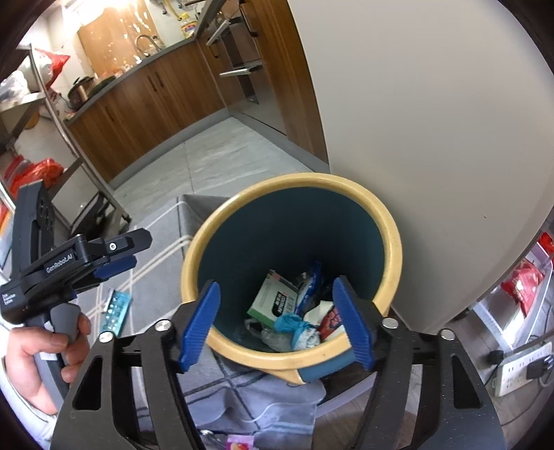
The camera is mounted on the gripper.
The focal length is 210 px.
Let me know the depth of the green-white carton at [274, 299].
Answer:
approximately 34.8 centimetres
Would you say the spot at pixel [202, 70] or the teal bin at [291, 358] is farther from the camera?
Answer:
the spot at pixel [202, 70]
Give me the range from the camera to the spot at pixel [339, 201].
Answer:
approximately 28.4 centimetres
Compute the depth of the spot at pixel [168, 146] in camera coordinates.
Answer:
approximately 147.6 centimetres
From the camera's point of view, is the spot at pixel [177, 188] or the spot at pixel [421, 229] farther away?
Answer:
the spot at pixel [177, 188]
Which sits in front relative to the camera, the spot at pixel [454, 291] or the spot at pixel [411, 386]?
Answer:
the spot at pixel [454, 291]
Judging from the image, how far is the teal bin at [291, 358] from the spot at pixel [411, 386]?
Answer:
approximately 32.4 centimetres
